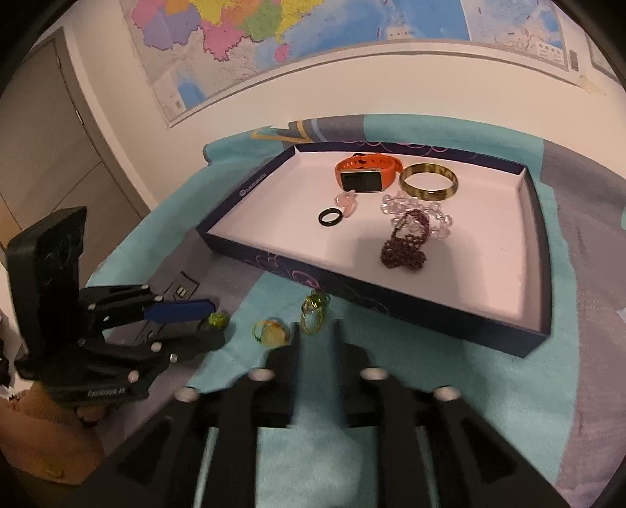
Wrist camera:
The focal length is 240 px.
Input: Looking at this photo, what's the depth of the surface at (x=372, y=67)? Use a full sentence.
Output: Along the camera's viewing axis, the surface at (x=372, y=67) is 23 centimeters out.
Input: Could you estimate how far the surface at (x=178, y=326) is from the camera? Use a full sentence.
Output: The surface at (x=178, y=326) sits 19 centimeters from the camera.
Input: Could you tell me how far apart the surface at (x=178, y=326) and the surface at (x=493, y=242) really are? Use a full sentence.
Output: The surface at (x=493, y=242) lies at a distance from the surface at (x=178, y=326) of about 28 centimeters.
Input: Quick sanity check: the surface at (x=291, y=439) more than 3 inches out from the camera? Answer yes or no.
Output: yes
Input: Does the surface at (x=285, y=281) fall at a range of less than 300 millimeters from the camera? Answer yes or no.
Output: yes
